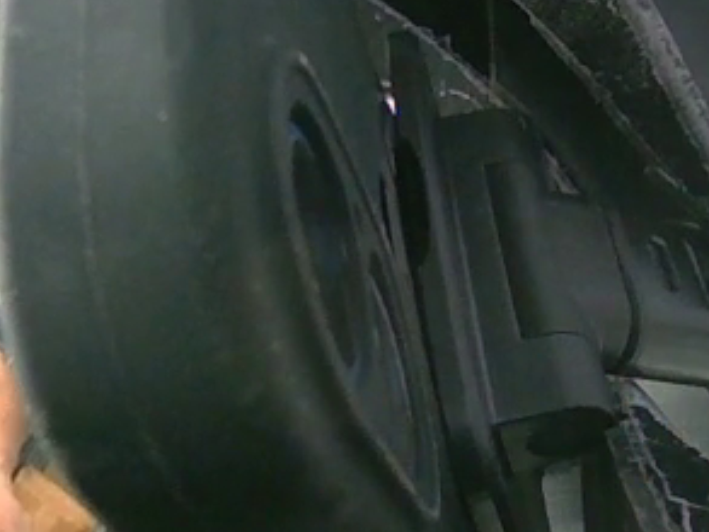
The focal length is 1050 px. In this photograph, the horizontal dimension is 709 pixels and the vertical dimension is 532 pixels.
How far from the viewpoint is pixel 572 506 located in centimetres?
11.9

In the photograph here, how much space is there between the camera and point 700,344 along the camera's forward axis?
13.0 centimetres

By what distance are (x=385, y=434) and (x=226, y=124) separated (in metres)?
0.026

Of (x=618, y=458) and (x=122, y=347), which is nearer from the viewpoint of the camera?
(x=122, y=347)

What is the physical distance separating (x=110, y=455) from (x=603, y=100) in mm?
100

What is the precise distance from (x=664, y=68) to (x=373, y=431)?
8.5cm

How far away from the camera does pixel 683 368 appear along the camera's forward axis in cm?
13.0

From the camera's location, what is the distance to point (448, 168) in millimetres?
118

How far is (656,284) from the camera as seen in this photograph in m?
0.131

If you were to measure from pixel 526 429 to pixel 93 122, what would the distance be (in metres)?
0.061

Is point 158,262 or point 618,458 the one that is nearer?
point 158,262

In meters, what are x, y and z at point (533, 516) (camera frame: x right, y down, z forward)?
(0.019, 0.026, 0.107)

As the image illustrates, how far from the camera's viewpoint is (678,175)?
0.136m

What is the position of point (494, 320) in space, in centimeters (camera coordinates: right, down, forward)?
(1.5, 0.6, 10.8)

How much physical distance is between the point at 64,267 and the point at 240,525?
0.69 inches

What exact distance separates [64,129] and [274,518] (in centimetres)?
2.4

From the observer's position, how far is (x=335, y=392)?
59 mm

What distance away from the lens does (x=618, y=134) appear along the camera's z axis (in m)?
0.143

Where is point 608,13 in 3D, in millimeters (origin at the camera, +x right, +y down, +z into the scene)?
(33, -33, 132)

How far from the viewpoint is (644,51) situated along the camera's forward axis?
5.18 inches
